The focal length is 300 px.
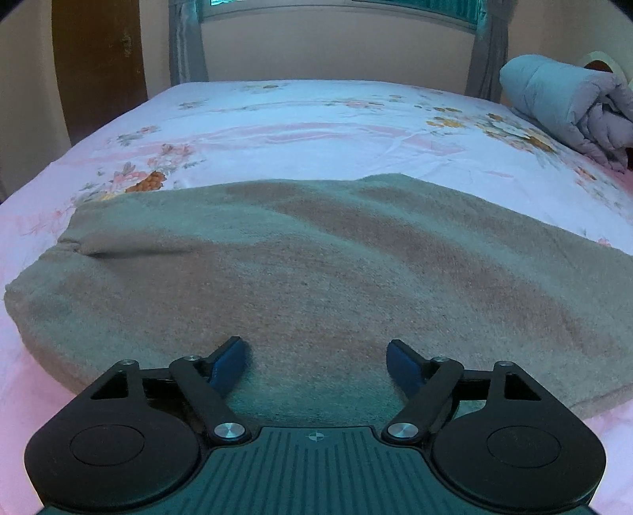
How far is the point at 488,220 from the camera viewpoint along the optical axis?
0.757ft

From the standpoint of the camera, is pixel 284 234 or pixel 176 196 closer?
pixel 284 234

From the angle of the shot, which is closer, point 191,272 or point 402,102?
point 191,272

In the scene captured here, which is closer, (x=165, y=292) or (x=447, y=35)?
(x=165, y=292)

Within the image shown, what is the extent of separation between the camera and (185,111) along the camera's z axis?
615 mm

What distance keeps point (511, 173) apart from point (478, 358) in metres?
0.351

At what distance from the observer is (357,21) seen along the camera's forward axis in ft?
3.634

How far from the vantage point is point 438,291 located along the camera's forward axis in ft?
0.592

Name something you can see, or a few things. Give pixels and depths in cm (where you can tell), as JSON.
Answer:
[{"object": "bed", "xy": [317, 119], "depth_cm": 47.7}, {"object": "pants", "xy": [325, 277], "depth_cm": 17.8}, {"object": "rolled-up grey quilt", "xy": [570, 107]}]

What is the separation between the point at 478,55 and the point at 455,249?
170.1cm

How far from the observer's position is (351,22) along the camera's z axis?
111.5 centimetres

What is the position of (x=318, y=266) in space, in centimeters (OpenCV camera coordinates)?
(0.1, -0.5, 18.5)

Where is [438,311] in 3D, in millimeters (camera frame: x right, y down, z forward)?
(74, 22, 170)

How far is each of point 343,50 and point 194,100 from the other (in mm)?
961

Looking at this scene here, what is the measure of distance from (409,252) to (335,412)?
123 millimetres

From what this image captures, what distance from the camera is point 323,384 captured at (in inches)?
5.28

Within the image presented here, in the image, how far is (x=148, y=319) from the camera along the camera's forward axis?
0.508ft

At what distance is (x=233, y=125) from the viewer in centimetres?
47.2
